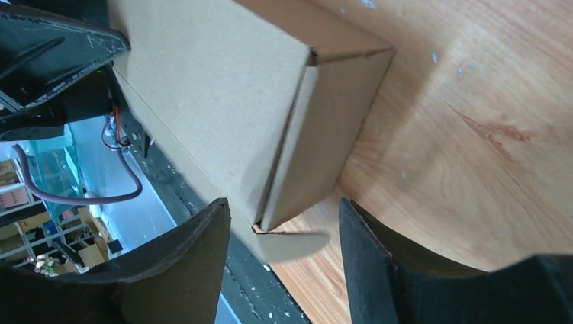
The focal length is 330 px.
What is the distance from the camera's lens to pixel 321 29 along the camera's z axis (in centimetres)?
12.9

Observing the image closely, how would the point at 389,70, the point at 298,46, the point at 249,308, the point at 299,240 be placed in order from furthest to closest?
the point at 249,308, the point at 299,240, the point at 389,70, the point at 298,46

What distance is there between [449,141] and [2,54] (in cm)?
25.4

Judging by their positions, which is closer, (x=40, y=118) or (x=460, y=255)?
(x=460, y=255)

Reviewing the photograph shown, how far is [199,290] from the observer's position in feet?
0.319

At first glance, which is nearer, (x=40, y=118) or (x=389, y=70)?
(x=389, y=70)

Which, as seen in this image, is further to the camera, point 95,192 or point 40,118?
point 95,192

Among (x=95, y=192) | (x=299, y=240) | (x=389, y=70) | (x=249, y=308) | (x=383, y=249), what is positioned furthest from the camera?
(x=95, y=192)

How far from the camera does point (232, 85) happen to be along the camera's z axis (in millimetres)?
142

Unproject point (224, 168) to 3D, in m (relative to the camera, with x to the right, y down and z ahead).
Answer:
(-0.031, 0.003, 0.165)

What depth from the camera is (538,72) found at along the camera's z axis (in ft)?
0.350

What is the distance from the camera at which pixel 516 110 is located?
0.374ft

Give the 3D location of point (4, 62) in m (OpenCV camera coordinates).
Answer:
(-0.174, -0.061, 0.200)

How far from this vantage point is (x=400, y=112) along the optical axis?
14.6 centimetres

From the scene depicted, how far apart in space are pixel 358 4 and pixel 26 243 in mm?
5089

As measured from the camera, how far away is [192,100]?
16.9 cm

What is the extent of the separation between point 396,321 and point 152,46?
0.183 m

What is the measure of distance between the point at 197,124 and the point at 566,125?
153mm

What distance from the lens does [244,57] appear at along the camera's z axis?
0.131 m

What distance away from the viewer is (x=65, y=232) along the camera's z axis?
12.785 ft

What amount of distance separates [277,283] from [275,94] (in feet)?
0.656

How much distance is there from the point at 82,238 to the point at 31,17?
4.344 meters

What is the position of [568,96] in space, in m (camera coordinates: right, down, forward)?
(0.089, -0.021, 0.103)
